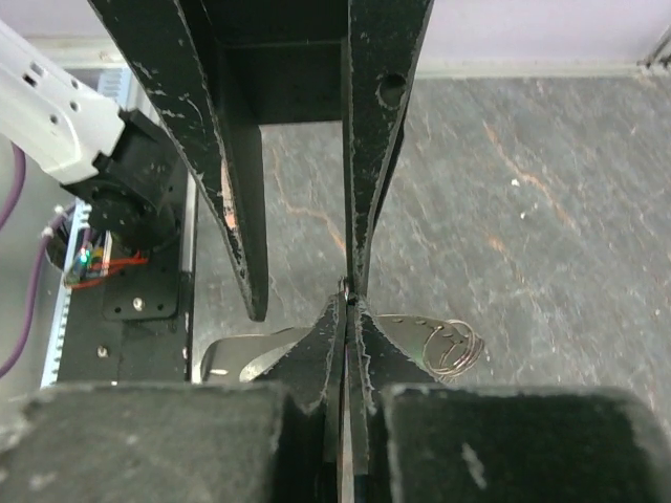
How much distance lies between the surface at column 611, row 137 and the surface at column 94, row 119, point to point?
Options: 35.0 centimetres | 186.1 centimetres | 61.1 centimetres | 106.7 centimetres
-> 61.1 centimetres
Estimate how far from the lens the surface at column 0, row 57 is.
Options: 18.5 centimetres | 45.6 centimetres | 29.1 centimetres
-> 29.1 centimetres
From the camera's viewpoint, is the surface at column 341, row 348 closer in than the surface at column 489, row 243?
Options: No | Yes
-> Yes
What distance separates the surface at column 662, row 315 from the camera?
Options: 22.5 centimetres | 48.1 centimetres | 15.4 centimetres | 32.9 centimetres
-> 48.1 centimetres
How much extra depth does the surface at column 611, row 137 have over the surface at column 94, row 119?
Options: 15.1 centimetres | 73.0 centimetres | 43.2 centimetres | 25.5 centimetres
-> 25.5 centimetres
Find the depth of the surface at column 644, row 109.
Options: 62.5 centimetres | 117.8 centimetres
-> 62.5 centimetres
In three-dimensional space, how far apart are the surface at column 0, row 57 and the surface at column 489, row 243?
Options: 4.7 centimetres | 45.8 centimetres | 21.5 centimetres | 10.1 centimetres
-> 45.8 centimetres
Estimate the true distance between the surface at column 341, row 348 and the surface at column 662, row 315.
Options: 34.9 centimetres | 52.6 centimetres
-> 52.6 centimetres
